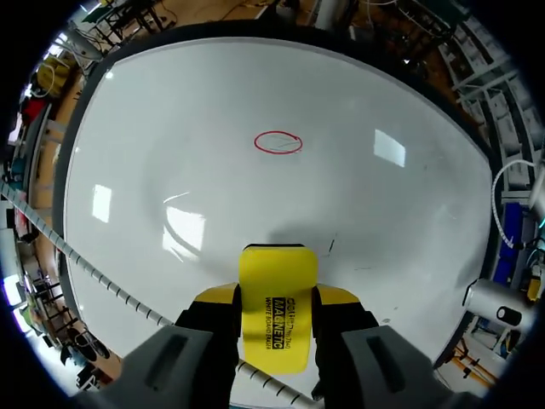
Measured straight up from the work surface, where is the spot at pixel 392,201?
Approx. 0.0 cm

